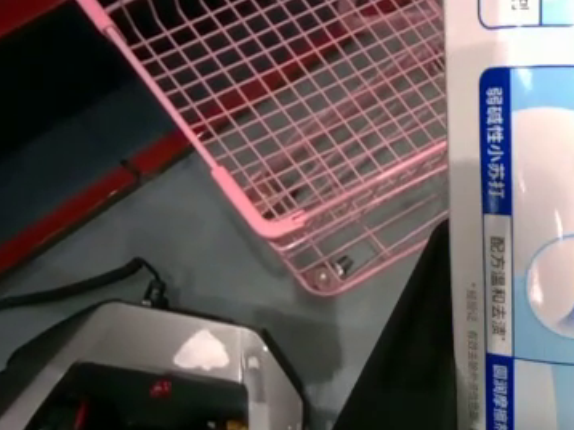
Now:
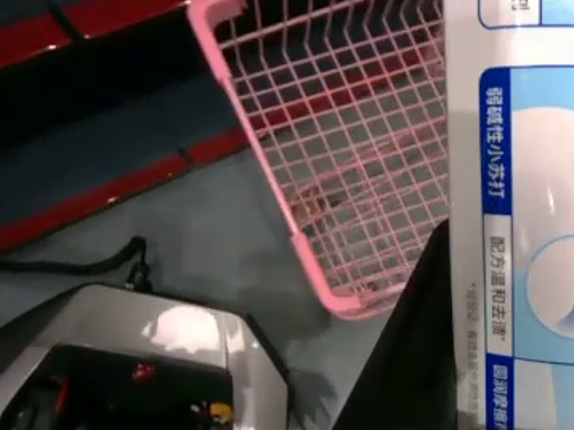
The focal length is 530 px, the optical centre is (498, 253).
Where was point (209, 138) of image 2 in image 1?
[150, 145]
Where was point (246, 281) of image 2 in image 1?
[220, 282]
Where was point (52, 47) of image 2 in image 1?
out of view
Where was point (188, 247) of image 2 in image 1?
[155, 260]
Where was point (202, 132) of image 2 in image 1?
[142, 140]
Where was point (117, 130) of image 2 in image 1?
[54, 154]
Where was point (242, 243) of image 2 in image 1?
[209, 244]
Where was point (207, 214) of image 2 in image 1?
[167, 223]
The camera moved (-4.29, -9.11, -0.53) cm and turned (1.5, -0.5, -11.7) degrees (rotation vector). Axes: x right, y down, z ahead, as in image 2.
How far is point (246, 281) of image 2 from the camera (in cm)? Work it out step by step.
Match in image 1: (220, 282)
Lens distortion: small
Corrected for the turn = (220, 282) rotated by (-1.5, 0.5, 11.7) degrees = (224, 239)
Shift in y = 239 - 281 = -42 px
Pixels from centre = 239 - 253 = -14 px
Depth = (focal length * move down - pixels from centre * move ahead) / shift = (530 * (-9.11) - (-14) * (-0.53)) / (-42) = (-4828.3 - 7.42) / (-42) = -4835.72 / (-42) = 115.1 cm
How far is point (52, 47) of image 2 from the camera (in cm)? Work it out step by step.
Match in image 1: out of view, so can't triangulate
Depth ≈ 66.5 cm
